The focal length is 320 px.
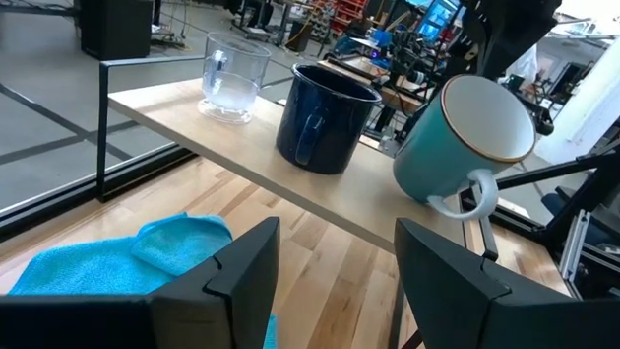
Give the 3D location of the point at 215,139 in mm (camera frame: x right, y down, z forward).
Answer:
(-98, -36, 332)

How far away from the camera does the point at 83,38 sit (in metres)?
3.104

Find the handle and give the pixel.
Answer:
(487, 193)

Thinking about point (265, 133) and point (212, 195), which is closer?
point (265, 133)

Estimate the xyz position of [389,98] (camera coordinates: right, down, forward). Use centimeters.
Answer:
(42.8, -41.1, 171.6)

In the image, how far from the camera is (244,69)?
1.147ft

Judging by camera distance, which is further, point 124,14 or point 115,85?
point 124,14

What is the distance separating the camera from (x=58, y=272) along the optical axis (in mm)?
305

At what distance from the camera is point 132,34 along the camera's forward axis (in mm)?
3262

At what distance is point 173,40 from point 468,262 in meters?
4.983

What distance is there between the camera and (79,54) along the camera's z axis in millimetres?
3096

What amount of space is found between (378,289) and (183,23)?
575.0cm

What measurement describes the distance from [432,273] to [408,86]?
1.817m

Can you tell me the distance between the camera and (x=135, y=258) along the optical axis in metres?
0.337

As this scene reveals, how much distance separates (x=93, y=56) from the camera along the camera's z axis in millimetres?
3148

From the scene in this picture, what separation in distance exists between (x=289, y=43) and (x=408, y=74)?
4.948 meters

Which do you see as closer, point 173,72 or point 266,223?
point 266,223

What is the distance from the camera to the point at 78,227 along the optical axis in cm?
36.4
